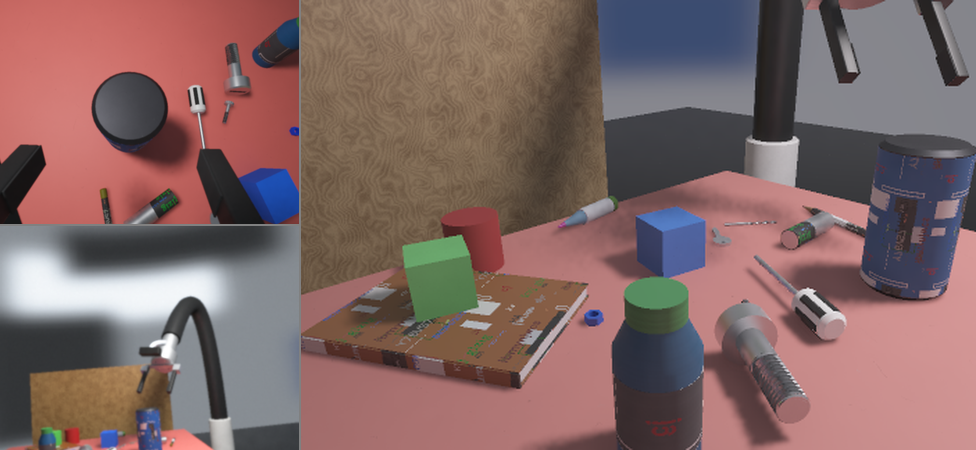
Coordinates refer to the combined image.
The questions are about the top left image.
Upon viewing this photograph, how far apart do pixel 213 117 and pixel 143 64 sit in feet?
0.464

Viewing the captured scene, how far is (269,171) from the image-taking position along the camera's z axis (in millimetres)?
251

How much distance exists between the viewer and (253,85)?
12.49 inches

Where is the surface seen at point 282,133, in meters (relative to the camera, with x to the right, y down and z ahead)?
(0.210, 0.034, 0.300)

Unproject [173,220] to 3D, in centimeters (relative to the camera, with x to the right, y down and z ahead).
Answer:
(3.0, 14.1, 24.8)

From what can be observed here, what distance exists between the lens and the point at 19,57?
0.280 meters

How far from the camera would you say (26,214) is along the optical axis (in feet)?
0.753

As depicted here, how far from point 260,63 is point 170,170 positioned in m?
0.241

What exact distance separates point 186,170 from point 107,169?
0.110 meters

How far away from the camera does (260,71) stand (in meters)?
0.327

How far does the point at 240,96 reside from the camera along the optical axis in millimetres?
309

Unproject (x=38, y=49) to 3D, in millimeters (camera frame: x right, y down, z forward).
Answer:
(-178, -100, 287)

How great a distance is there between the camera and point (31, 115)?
260 millimetres

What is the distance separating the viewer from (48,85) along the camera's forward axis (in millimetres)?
274

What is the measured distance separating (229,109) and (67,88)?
0.843 feet

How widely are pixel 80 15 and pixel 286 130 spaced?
0.393m

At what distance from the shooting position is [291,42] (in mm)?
266
